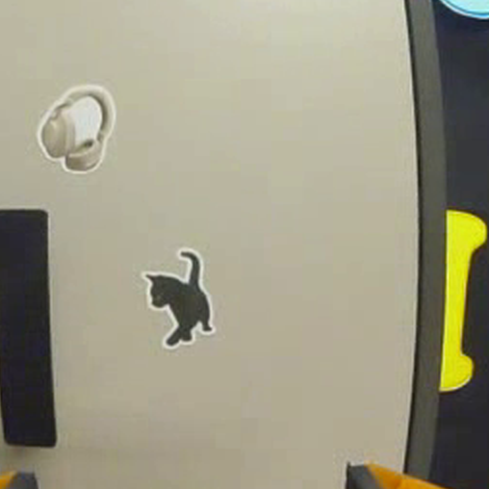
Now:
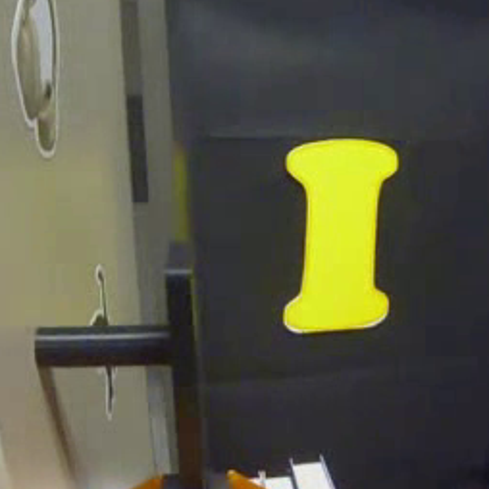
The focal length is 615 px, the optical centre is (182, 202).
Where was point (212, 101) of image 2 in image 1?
hidden
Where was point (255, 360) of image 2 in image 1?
hidden
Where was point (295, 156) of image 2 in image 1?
hidden
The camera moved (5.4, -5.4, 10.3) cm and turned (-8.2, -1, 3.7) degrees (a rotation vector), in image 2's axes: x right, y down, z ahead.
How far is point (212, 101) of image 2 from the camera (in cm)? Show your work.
Match in image 1: hidden, so can't triangulate
Depth ≈ 75.4 cm
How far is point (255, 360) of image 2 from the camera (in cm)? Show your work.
Match in image 1: hidden, so can't triangulate
Depth ≈ 81.1 cm
